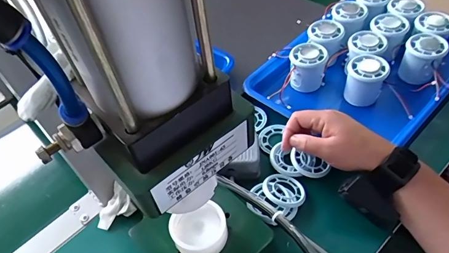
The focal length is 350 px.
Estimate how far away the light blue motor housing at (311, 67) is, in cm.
54.9
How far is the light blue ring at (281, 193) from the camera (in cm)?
45.3
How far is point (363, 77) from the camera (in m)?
0.497
